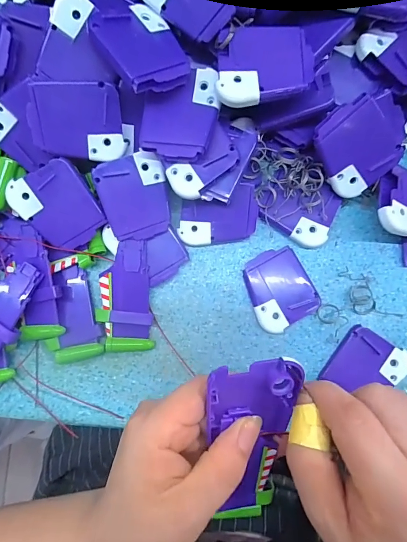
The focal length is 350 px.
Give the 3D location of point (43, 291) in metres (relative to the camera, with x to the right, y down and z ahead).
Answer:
(-0.124, 0.016, 0.267)

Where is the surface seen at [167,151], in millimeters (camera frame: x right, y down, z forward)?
(-25, -81, 235)

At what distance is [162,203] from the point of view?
26.4 cm

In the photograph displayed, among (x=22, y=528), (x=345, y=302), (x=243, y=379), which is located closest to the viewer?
(x=243, y=379)

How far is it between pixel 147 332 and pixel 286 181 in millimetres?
163

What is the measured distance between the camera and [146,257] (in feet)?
0.904

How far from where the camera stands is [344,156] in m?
0.251

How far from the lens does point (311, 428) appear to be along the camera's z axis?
17.0 cm

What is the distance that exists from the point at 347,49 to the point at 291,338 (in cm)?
22.1

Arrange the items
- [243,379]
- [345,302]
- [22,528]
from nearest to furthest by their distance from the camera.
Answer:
[243,379], [22,528], [345,302]

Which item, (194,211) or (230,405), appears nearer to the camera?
(230,405)

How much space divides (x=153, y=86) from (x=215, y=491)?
233 millimetres

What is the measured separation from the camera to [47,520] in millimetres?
213

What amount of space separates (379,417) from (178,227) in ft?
0.609

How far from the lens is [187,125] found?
0.770 ft

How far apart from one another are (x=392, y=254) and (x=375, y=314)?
5.2 centimetres

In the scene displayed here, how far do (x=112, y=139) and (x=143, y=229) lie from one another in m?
0.068

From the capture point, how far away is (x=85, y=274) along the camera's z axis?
28.7 centimetres

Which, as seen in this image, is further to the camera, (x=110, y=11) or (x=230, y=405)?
(x=110, y=11)

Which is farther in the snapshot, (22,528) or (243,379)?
(22,528)

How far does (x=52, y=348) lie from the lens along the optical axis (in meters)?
0.274

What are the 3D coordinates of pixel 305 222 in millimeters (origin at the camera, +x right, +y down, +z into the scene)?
(81, -39, 277)

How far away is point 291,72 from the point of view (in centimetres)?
22.2
